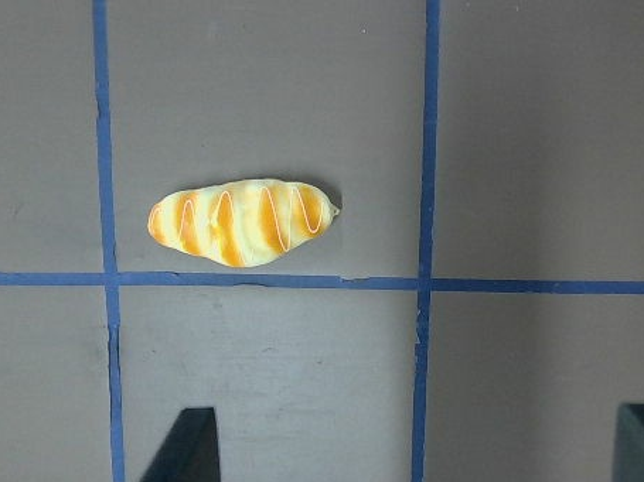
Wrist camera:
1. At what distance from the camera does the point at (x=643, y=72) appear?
It's 46.0 cm away.
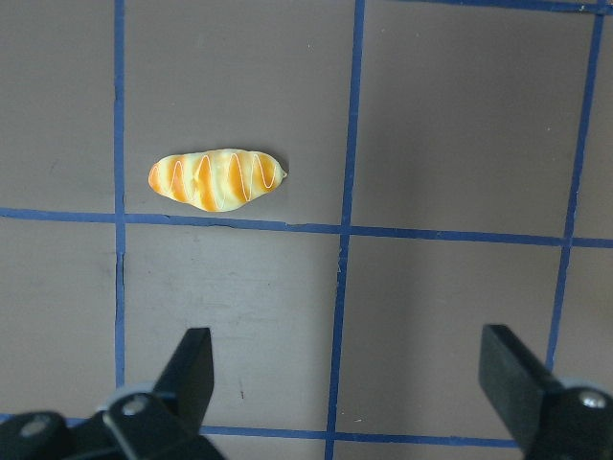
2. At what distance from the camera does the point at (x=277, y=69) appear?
It's 45.3 cm away.
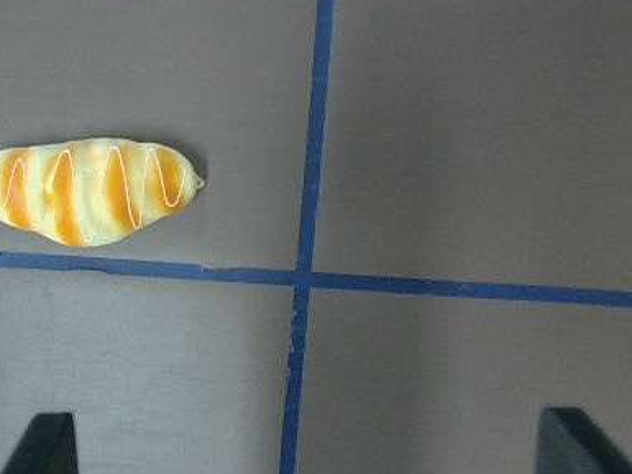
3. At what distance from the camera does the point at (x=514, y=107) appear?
It's 47.5 cm away.
